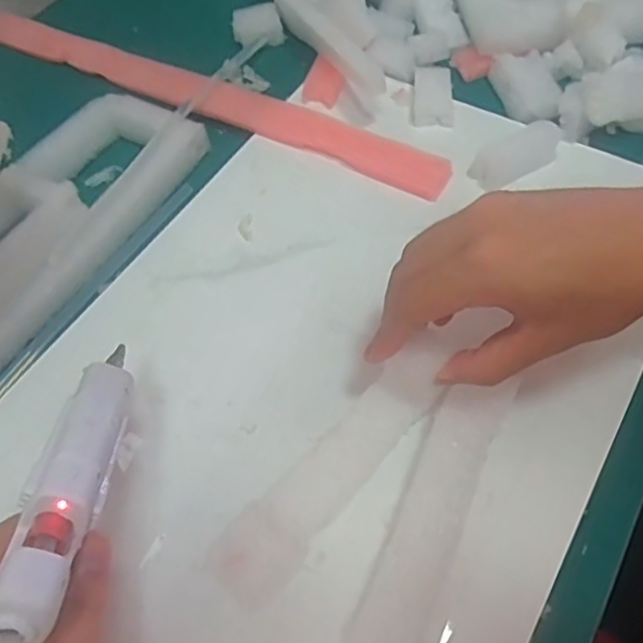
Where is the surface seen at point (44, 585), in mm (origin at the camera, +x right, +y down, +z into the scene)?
(-86, 82, 202)

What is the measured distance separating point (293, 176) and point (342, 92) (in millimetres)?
87

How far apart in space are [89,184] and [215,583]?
11.54 inches

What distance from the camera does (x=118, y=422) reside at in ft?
0.867

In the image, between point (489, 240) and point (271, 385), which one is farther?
point (271, 385)

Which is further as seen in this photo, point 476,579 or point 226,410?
point 226,410

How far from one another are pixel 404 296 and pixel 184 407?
0.476ft

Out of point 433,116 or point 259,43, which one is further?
point 259,43

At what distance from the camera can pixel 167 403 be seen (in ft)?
1.175

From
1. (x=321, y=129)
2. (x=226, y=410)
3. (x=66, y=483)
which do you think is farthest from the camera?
(x=321, y=129)

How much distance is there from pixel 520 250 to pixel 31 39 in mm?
486

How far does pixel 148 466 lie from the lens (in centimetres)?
33.6

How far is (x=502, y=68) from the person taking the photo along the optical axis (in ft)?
1.563

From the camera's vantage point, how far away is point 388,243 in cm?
40.5

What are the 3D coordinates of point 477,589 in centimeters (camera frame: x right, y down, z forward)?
(7.3, 12.6, 30.0)

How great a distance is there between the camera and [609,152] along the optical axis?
1.432ft

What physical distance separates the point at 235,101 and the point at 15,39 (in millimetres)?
229

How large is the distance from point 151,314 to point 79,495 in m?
0.173

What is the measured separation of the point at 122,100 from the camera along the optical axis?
46.1 cm

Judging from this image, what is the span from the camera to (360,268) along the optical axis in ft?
1.307

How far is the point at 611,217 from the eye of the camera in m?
0.262

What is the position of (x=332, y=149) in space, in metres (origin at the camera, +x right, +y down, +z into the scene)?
(0.008, -0.120, 0.444)

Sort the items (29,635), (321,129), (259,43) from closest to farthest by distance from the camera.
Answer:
(29,635), (321,129), (259,43)
